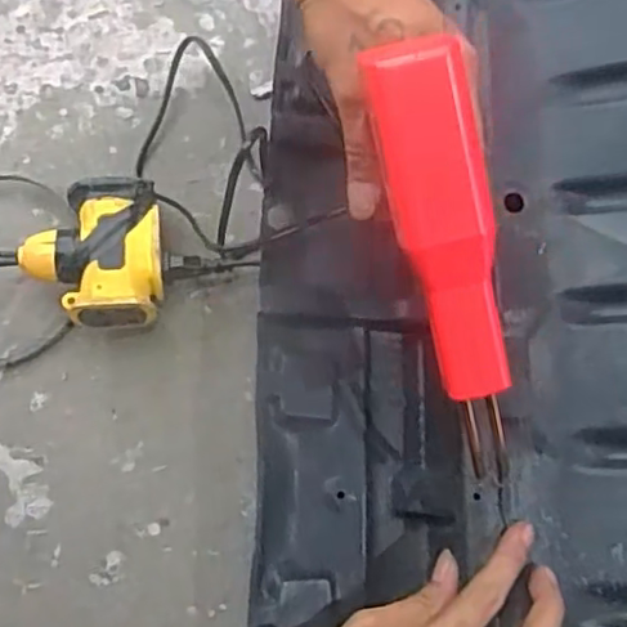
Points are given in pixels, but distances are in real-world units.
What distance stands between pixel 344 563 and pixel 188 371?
149 mm

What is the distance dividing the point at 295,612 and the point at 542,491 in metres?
0.15

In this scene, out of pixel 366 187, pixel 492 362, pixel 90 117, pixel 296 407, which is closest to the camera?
pixel 492 362

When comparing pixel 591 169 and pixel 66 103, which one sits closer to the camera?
pixel 591 169

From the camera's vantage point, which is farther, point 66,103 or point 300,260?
point 66,103

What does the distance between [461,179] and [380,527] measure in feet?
0.73

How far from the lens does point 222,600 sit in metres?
0.46

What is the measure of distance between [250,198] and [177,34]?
5.37 inches

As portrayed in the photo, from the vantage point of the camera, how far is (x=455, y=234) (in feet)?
1.12

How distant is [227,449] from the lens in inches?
19.05

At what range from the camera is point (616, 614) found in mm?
413

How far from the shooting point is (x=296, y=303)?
465 mm

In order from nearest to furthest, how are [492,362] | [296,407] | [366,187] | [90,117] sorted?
[492,362] < [366,187] < [296,407] < [90,117]

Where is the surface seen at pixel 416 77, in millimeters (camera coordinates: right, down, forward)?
(43, -100, 328)

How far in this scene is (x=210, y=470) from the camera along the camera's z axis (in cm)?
48.2

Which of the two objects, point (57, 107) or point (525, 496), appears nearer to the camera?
point (525, 496)

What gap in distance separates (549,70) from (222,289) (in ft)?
0.81

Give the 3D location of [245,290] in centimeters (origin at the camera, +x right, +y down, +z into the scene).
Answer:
(-4.4, -1.5, 50.9)

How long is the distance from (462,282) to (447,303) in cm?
1.2

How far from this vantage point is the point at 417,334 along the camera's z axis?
479 mm

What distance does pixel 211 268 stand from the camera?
0.49m

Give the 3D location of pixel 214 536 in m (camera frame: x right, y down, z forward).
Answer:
(-0.058, 0.131, 0.474)

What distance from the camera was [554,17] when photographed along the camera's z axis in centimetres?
48.0
